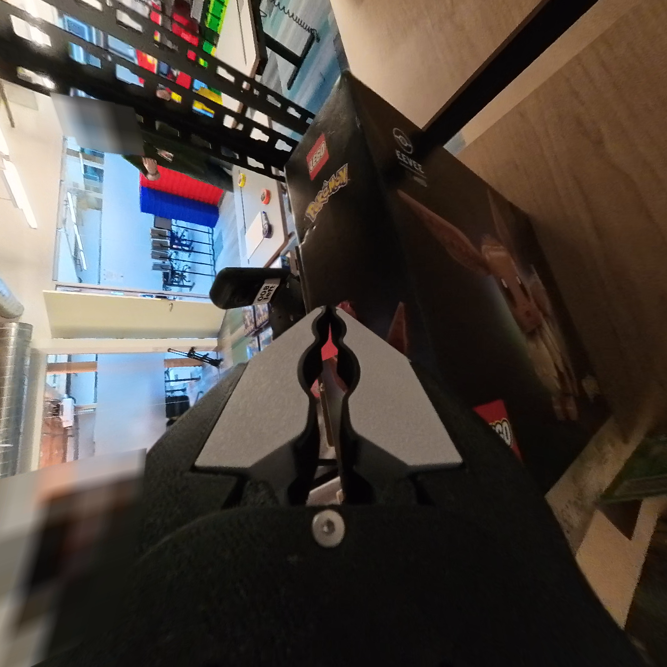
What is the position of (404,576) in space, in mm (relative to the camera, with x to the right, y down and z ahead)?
(11, 39, 44)

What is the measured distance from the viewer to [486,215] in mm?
222

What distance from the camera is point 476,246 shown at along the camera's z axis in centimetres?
18.2

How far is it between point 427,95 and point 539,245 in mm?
306

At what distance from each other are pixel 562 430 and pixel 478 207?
6.43 inches

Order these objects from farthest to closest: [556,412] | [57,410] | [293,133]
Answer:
[57,410] > [293,133] > [556,412]

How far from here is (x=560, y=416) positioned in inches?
6.86

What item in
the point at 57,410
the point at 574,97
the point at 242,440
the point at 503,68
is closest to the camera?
the point at 242,440

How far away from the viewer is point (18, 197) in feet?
10.193

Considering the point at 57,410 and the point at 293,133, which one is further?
the point at 57,410

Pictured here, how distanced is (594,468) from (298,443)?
22.3 centimetres

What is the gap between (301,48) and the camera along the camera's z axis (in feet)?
9.722

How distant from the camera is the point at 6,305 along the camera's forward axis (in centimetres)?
368.0

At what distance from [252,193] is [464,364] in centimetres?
238.0

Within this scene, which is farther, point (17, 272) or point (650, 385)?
point (17, 272)

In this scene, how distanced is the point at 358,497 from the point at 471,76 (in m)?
0.524

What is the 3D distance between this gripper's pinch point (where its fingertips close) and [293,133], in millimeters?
427

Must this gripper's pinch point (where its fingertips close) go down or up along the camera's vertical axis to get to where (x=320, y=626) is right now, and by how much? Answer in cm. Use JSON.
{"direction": "down", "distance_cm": 5.5}

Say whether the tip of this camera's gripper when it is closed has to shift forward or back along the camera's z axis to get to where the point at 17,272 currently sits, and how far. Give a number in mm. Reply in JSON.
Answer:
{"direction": "forward", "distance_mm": 4040}

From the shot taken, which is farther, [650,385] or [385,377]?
[650,385]

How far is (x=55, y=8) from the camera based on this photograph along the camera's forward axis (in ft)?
0.752

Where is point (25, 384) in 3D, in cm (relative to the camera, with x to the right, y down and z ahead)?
(-379.2, 63.0, 344.2)

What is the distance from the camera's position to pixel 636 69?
0.848ft

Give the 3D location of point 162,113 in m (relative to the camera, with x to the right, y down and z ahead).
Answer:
(-0.166, -0.213, 0.272)

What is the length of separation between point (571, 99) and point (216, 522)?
0.462 meters

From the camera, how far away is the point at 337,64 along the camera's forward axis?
2.535 metres

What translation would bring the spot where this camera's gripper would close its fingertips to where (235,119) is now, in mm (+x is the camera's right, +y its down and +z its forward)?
(-103, -214, 145)
